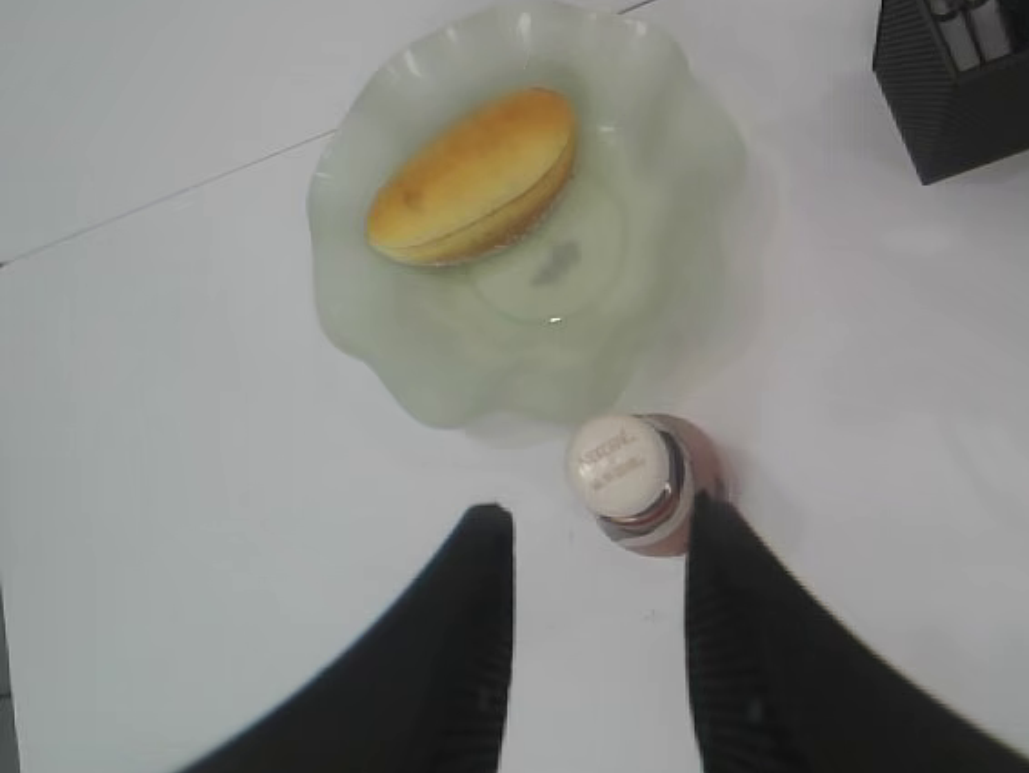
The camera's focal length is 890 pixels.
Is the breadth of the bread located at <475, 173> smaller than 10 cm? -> yes
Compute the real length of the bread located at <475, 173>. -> 11.6 cm
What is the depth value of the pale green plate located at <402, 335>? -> 44.7 cm
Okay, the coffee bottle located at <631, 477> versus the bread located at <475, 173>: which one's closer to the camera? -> the coffee bottle
